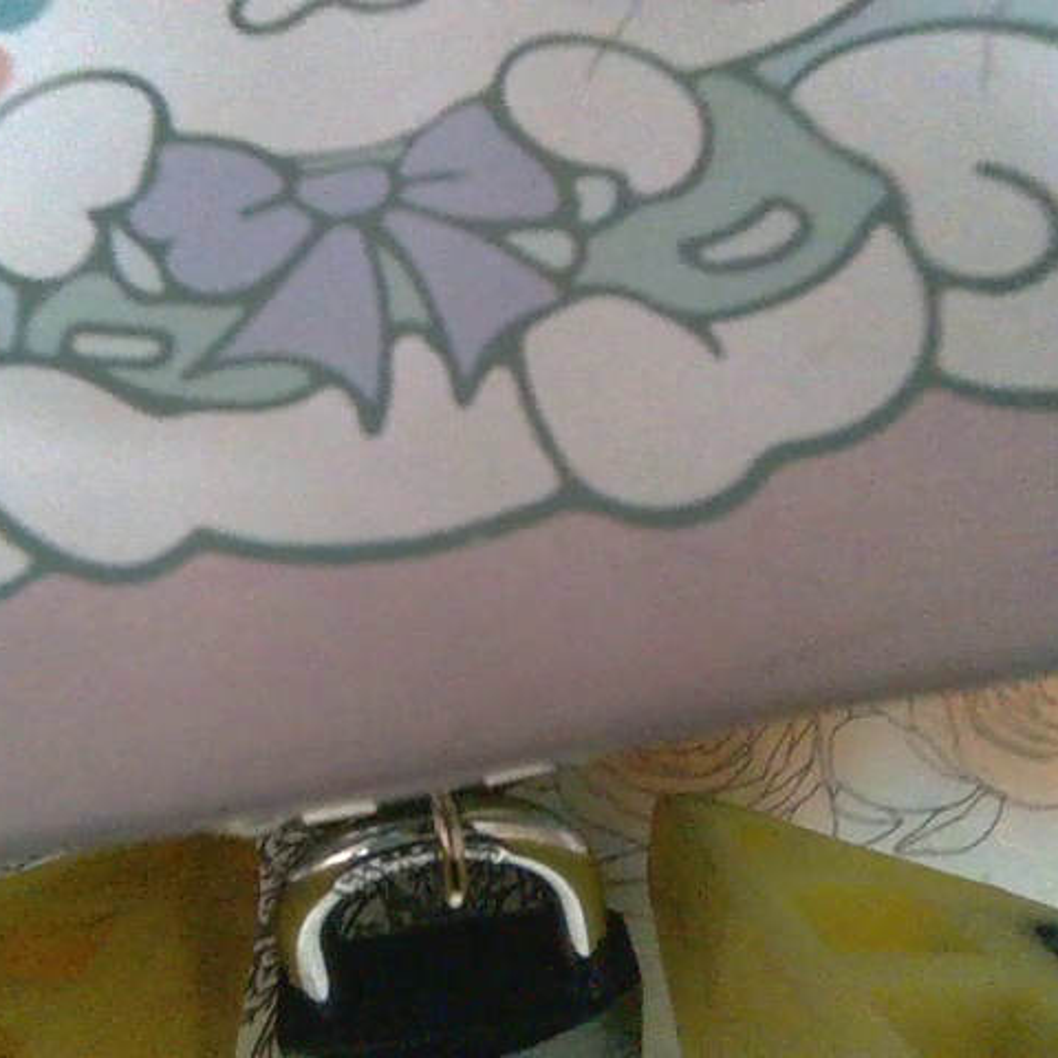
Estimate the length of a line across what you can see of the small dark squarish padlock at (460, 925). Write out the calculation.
Actual span ≈ 3.5 cm
Edge pixels: (278, 925), (624, 925)
Apparent span = 624 - 278 = 346 px
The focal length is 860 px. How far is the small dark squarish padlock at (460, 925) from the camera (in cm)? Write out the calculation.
Depth = focal length * actual span / apparent span = 860 * 3.5 / 346 = 8.7 cm
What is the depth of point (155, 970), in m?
0.065
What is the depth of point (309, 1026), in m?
0.082
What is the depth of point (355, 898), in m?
0.084
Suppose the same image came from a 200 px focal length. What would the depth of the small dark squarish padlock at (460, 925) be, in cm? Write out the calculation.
Depth = focal length * actual span / apparent span = 200 * 3.5 / 346 = 2.0 cm
